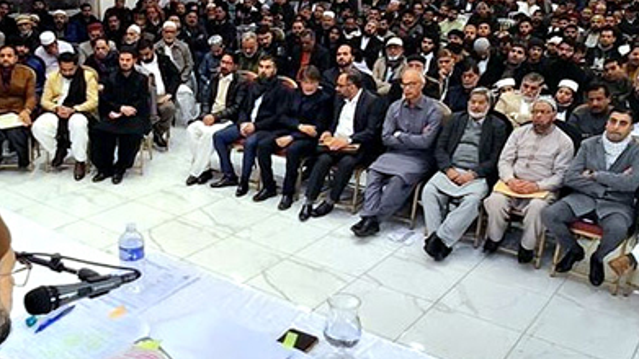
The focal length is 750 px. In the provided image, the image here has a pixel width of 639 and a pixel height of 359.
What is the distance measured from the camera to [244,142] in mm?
6367

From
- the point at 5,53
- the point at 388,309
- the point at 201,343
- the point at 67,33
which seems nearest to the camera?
the point at 201,343

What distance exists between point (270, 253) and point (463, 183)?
4.71 ft

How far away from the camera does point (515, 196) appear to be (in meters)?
5.03

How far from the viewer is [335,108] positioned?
6.26 m

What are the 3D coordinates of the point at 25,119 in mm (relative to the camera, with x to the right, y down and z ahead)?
(-2531, -503, 6552)

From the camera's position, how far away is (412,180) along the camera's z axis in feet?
18.1

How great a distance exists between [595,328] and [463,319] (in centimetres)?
76

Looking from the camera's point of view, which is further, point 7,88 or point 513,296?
point 7,88

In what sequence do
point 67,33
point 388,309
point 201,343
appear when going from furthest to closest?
point 67,33
point 388,309
point 201,343

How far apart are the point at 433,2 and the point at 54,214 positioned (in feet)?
32.8

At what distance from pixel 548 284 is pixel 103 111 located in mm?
4027

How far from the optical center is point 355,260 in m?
5.09

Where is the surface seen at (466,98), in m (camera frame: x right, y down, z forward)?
(1.30, -0.70, 6.69)

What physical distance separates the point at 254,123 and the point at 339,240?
1531mm

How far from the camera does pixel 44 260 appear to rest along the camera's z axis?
6.46 feet

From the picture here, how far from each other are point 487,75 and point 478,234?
10.8 feet

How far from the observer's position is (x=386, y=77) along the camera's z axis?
868 centimetres

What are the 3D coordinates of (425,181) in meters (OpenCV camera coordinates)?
(0.79, 0.02, 5.59)

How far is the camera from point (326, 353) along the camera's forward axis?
2.01 m

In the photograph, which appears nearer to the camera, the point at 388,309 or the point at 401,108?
the point at 388,309

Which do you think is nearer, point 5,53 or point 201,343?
point 201,343

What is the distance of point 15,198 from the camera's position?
6.02 meters
